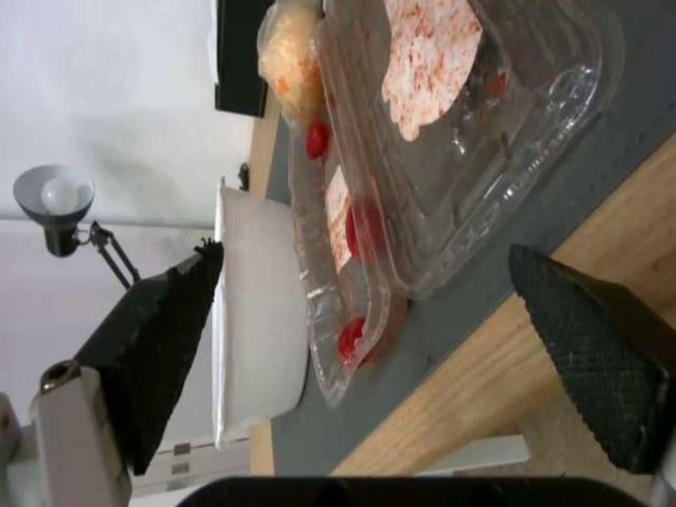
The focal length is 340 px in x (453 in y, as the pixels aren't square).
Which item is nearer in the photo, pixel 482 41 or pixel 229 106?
pixel 482 41

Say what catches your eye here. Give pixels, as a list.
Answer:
- open clear tray (451, 177)

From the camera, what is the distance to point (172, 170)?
886 millimetres

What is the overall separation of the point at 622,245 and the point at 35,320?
117.6cm

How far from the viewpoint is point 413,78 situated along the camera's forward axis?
0.165 m

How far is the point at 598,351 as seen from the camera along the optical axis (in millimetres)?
80

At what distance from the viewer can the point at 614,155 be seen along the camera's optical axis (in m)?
0.100

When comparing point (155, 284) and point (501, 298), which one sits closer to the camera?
point (155, 284)

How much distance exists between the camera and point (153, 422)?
0.082m

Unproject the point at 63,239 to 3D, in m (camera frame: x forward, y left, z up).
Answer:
(0.721, 0.584, 0.020)

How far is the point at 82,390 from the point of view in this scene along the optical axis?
0.216 ft

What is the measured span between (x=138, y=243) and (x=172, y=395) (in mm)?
1044

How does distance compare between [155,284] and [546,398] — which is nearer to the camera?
[155,284]

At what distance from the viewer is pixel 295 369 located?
35.4 centimetres

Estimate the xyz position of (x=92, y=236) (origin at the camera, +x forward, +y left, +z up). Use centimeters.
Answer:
(76.6, 55.5, 2.5)

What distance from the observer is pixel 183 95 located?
2.505 ft

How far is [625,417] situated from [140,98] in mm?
883

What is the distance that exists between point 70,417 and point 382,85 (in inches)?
6.93
